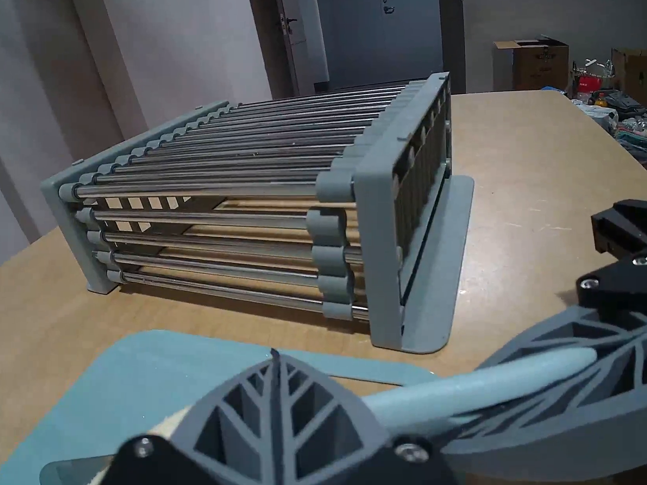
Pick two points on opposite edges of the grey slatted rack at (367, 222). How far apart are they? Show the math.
Physical size ≈ 28.6 cm
Edges: (76, 258), (469, 207)
Size in pixels = √((469 − 76)² + (258 − 207)²) = 396 px
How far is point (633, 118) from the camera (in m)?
2.094
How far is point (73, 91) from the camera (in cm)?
161.1
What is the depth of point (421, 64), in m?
4.802
